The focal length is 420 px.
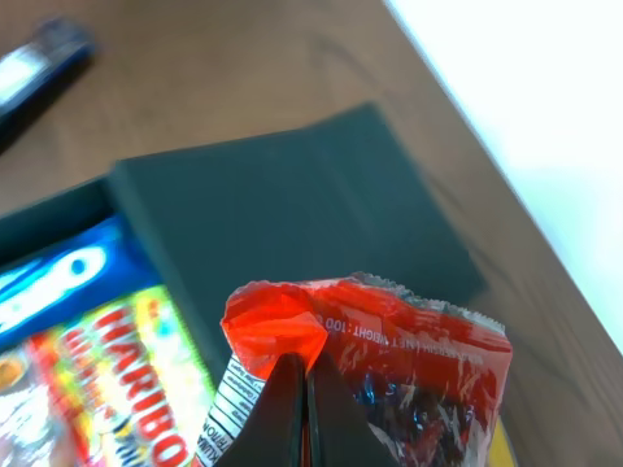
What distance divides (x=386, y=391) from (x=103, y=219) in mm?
235

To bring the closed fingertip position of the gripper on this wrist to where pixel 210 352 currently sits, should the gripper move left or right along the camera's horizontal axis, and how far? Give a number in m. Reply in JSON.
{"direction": "left", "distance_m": 0.051}

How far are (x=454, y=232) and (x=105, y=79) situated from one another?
1.053 ft

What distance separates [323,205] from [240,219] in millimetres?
85

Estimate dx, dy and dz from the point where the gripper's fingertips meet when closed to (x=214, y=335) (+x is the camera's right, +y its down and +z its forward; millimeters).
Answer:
(-49, 21, 132)

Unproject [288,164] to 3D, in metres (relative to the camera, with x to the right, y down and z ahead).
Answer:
(-0.018, -0.054, 0.329)

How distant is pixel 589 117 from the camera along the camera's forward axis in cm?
36.3

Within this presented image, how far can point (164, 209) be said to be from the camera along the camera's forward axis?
9.39 inches

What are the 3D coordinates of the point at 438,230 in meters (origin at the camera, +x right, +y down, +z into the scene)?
(0.112, -0.003, 0.379)

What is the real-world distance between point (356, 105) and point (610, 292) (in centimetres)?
30.6

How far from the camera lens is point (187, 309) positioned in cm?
22.6

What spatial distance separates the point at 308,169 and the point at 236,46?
0.431 feet

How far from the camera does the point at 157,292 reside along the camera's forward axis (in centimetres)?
28.0

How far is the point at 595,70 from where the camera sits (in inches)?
13.64

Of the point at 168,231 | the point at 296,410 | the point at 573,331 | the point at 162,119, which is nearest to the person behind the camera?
the point at 296,410

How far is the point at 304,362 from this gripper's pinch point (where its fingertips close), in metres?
0.010

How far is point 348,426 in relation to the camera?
0.215 ft

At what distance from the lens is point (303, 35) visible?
1.281 ft

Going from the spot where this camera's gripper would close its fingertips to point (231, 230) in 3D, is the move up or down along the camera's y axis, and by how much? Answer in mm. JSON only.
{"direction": "up", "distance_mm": 36}

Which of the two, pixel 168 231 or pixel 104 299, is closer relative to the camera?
pixel 168 231

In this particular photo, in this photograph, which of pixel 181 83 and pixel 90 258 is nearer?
pixel 90 258

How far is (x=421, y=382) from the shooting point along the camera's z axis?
0.106m

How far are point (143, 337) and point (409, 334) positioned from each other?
0.218 metres

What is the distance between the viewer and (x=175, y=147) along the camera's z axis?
32.8 cm

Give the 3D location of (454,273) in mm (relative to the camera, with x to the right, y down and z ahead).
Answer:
(126, 35, 373)

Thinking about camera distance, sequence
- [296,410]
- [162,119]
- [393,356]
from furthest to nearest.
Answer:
[162,119] > [393,356] > [296,410]

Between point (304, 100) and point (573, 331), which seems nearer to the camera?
point (304, 100)
